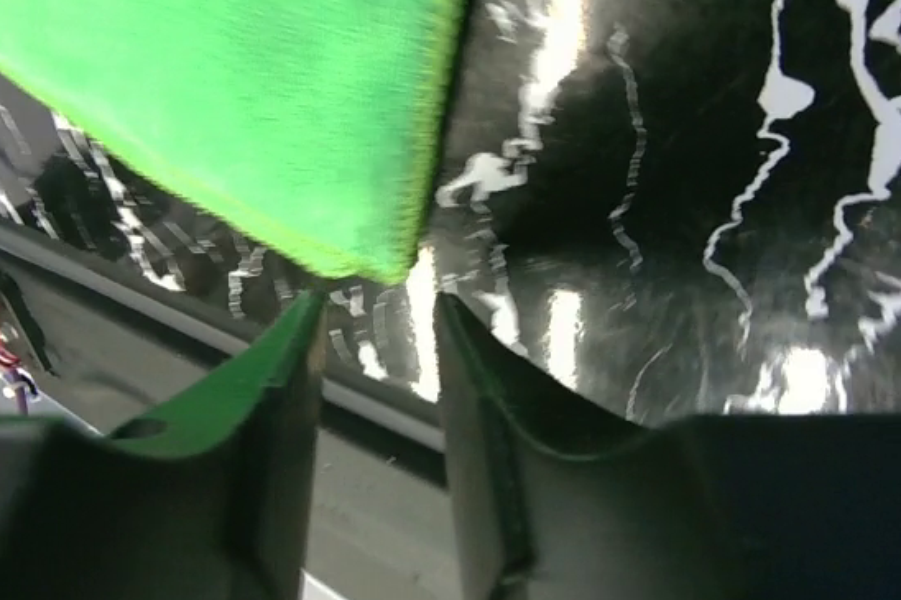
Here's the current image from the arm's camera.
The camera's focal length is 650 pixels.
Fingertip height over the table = 2.0 cm
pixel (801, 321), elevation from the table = 0.0 cm
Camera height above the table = 11.0 cm
